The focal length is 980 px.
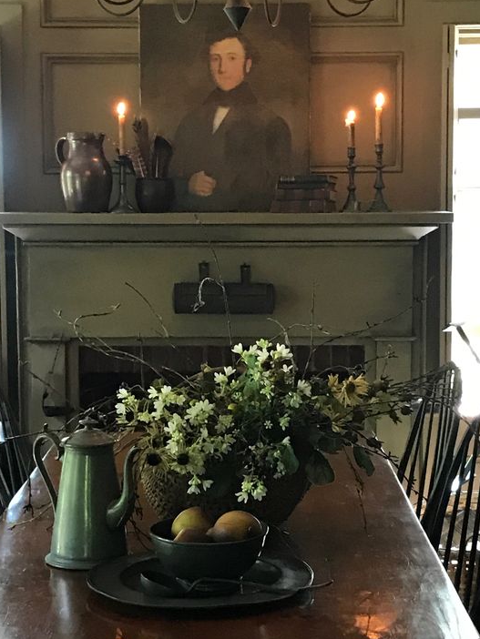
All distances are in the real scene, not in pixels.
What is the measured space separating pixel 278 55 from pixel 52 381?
166 cm

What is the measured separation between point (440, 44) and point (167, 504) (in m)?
2.93

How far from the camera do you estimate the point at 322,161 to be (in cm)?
420

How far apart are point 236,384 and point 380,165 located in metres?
2.38

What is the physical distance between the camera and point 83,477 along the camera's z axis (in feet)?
5.71

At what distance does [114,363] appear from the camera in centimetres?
430

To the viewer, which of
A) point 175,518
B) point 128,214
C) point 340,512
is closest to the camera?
point 175,518

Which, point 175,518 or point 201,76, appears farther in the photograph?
point 201,76

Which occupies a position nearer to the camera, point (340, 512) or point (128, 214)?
point (340, 512)

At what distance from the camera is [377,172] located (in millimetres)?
4026

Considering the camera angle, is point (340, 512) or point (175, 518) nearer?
point (175, 518)

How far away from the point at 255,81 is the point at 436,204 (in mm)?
929

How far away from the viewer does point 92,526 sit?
5.68 ft

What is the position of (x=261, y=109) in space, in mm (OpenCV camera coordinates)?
(92, -885, 4154)

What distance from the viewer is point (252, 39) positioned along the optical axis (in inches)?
163

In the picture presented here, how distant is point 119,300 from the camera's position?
13.5 feet

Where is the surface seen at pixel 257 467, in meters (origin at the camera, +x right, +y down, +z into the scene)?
(0.03, 0.27, 1.80)

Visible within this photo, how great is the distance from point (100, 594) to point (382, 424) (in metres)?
2.56

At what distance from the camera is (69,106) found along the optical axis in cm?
421

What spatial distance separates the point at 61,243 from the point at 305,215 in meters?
1.02

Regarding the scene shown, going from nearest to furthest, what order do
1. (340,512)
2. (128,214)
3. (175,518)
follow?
(175,518) → (340,512) → (128,214)

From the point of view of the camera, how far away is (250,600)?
1524mm

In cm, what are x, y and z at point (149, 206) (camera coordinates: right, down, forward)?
(-37, -46, 402)
